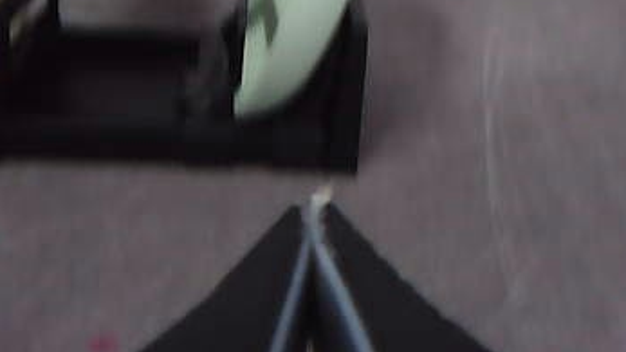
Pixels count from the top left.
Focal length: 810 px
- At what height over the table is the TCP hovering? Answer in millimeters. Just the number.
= 145
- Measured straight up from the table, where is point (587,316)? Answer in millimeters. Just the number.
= 0
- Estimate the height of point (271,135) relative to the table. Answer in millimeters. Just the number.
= 19
